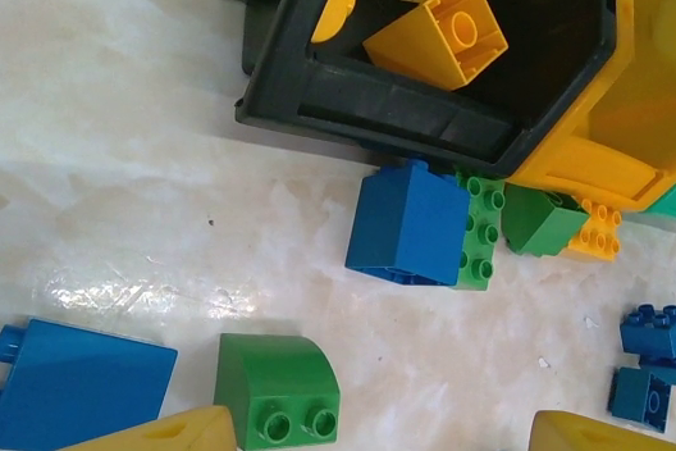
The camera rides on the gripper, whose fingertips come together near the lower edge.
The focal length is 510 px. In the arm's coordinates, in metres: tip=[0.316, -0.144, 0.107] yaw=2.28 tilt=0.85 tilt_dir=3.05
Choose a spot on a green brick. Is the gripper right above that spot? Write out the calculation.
Green brick: pixel (277, 383)
Going straight down, the gripper lands at: (222, 381)
Offset right in the image ≈ 0.014 m
Offset up in the image ≈ -0.001 m
Image right, in the arm's axes = (cos(yaw), sin(yaw)) = (cos(2.28), sin(2.28)) = (-0.651, 0.759)
Image up, in the arm's axes = (-sin(yaw), cos(yaw)) = (-0.759, -0.651)
Move = offset right × image right + offset up × image up = 0.014 × (-0.651, 0.759) + (-0.001) × (-0.759, -0.651) = (-0.008, 0.011) m
Target = tip + move = (0.316, -0.144) + (-0.008, 0.011) = (0.308, -0.133) m
Length of the move = √((-0.008)² + 0.011²) = 0.014 m
Lined up (within 0.02 m)? 0.014 < 0.02, so yes
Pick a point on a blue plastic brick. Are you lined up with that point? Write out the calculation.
Blue plastic brick: pixel (414, 210)
Going straight down, the gripper lands at: (222, 381)
Offset right in the image ≈ 0.062 m
Offset up in the image ≈ 0.057 m
Image right, in the arm's axes = (cos(yaw), sin(yaw)) = (cos(2.28), sin(2.28)) = (-0.651, 0.759)
Image up, in the arm's axes = (-sin(yaw), cos(yaw)) = (-0.759, -0.651)
Move = offset right × image right + offset up × image up = 0.062 × (-0.651, 0.759) + 0.057 × (-0.759, -0.651) = (-0.084, 0.010) m
Target = tip + move = (0.316, -0.144) + (-0.084, 0.010) = (0.232, -0.134) m
Length of the move = √((-0.084)² + 0.010²) = 0.085 m
Lined up (within 0.02 m)? 0.085 ≥ 0.02, so no
